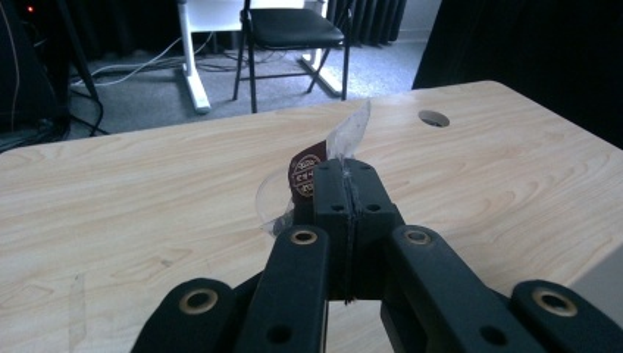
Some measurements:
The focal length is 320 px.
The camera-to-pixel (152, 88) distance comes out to 1.57 metres.
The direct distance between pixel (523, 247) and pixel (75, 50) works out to 1.54 metres.
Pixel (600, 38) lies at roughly 0.97 metres from the camera.
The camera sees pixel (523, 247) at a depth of 0.32 metres.
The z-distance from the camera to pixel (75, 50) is 1.21 metres.
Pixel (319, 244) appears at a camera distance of 0.07 metres.
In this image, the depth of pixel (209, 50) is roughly 1.86 metres.
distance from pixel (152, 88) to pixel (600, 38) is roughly 1.78 metres
